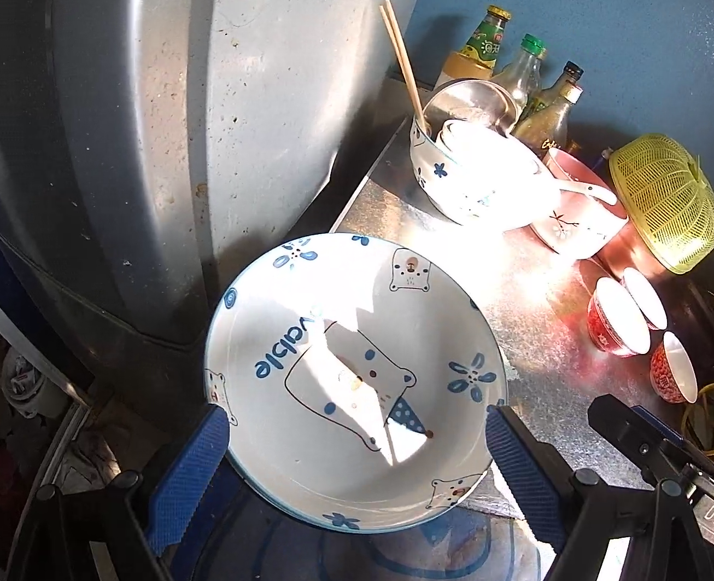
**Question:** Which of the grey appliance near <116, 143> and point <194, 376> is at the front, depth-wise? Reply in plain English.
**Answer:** From the camera's viewpoint, the closer of the grey appliance near <116, 143> and point <194, 376> is the grey appliance near <116, 143>.

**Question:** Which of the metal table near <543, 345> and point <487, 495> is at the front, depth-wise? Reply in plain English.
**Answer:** From the camera's viewpoint, the closer of the metal table near <543, 345> and point <487, 495> is point <487, 495>.

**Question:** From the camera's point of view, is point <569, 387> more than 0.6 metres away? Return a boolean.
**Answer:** False

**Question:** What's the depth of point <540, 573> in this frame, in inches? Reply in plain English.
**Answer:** The camera sees point <540, 573> at a depth of 6.6 inches.

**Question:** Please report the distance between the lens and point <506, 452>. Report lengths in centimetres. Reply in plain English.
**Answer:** Seen from the camera, point <506, 452> lies at a depth of 8.9 centimetres.

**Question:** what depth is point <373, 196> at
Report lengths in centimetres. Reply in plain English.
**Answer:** The camera is separated from point <373, 196> by 37.5 centimetres.

